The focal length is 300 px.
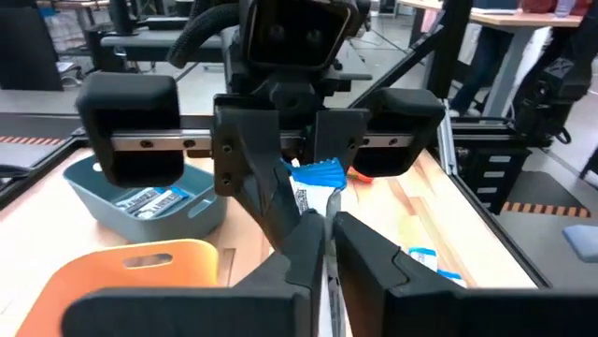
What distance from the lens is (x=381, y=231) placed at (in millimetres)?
429

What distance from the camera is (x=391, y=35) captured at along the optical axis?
483.1 centimetres

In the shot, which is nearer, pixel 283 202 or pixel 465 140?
pixel 283 202

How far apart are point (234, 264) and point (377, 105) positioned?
28.2cm

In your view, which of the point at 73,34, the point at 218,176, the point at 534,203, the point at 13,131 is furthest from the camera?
the point at 73,34

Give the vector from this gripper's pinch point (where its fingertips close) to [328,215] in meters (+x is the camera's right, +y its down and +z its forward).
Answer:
(0.000, -0.003, 0.001)

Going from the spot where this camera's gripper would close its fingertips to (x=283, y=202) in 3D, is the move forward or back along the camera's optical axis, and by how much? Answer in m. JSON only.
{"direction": "forward", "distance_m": 0.018}

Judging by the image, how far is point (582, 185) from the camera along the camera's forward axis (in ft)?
6.779

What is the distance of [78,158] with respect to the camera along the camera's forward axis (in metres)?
0.575

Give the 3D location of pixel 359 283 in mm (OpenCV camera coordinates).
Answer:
(14, 27, 73)

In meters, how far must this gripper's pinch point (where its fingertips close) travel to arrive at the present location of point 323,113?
0.060

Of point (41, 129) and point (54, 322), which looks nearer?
point (54, 322)

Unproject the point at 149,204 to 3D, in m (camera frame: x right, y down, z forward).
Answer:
(-0.229, 0.049, 0.452)

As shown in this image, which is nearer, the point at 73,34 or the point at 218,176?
the point at 218,176

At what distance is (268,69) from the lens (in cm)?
16.1

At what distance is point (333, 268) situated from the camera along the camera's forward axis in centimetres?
9.9

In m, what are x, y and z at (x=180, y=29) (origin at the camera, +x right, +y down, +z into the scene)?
(-0.407, -0.477, 1.010)

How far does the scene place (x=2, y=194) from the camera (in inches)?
17.79

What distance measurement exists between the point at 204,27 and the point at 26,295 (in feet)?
1.214

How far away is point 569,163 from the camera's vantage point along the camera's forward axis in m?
2.342

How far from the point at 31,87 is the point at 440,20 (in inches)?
176.32

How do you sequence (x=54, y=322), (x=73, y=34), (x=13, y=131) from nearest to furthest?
(x=54, y=322), (x=13, y=131), (x=73, y=34)

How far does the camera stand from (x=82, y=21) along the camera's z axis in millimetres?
3969

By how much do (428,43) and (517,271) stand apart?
39.2 centimetres

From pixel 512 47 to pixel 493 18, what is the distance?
39.2cm

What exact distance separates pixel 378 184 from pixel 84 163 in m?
0.455

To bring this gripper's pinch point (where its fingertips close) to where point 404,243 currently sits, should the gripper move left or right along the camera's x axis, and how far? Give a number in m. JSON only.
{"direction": "right", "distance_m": 0.129}
